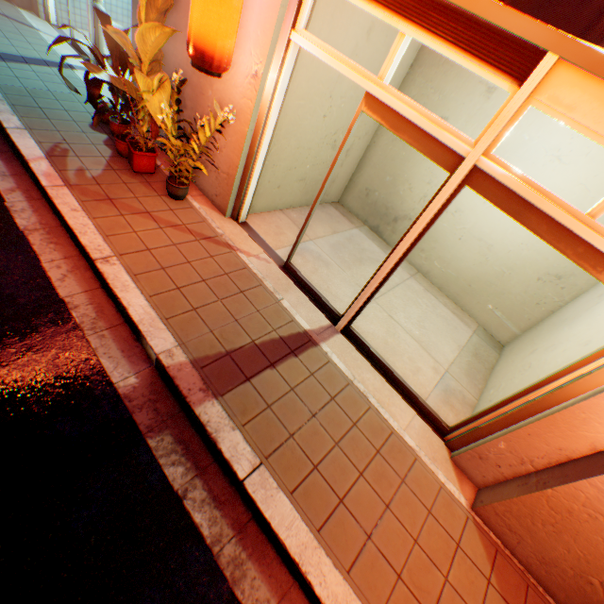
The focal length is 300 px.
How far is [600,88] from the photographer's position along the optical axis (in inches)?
77.2

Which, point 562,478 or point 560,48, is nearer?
point 560,48

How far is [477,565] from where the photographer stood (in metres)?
2.77

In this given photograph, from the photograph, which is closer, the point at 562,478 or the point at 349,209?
the point at 562,478

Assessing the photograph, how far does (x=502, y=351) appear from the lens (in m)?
5.28

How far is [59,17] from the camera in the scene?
724cm

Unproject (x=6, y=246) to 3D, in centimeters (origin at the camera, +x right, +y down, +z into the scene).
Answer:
(-318, -59, 324)

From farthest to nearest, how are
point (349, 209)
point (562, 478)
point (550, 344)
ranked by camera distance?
point (349, 209)
point (550, 344)
point (562, 478)

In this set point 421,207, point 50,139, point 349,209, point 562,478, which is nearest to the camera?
point 562,478

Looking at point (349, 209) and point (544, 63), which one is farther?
point (349, 209)

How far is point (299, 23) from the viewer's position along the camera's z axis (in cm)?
315

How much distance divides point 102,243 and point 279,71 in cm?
284

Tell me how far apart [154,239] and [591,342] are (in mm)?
5077

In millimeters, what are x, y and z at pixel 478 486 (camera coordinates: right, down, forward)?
(1923, 2015, 3299)

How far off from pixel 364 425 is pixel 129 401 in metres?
2.34

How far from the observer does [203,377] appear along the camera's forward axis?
2.92 m

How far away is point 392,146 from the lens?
18.8 ft

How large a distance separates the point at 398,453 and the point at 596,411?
171cm

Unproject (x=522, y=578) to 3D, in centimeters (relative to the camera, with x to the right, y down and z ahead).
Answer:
(208, 261, 285)

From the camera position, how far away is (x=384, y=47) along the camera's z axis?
4430 millimetres

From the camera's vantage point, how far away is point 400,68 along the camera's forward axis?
5.01 m

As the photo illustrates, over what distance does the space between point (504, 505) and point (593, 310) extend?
2620mm

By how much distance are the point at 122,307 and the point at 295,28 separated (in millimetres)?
3454
